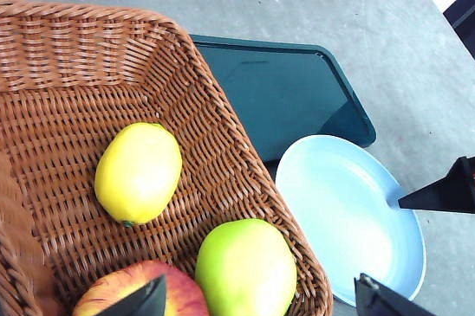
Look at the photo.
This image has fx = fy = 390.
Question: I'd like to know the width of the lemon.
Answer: 5.4 centimeters

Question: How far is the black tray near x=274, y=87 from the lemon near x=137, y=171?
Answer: 26.0 centimeters

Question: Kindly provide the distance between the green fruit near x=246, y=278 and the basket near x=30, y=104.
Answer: 21.5 centimeters

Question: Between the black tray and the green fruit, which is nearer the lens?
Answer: The green fruit

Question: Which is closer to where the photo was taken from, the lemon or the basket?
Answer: The lemon

